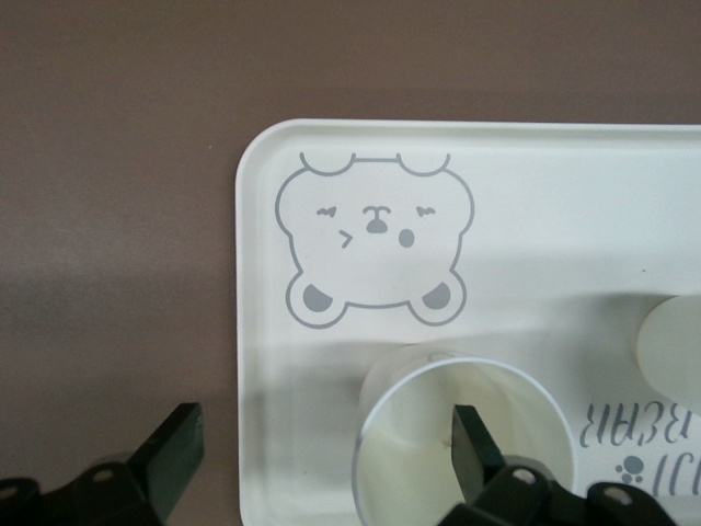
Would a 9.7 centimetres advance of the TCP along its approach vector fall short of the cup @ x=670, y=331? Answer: no
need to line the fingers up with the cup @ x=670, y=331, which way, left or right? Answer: right
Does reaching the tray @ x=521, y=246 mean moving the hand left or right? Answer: right
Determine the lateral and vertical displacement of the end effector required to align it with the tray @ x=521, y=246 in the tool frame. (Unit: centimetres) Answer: right 10.0 centimetres and up 6.8 centimetres
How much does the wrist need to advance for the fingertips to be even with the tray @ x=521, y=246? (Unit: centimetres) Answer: approx. 6.9 centimetres
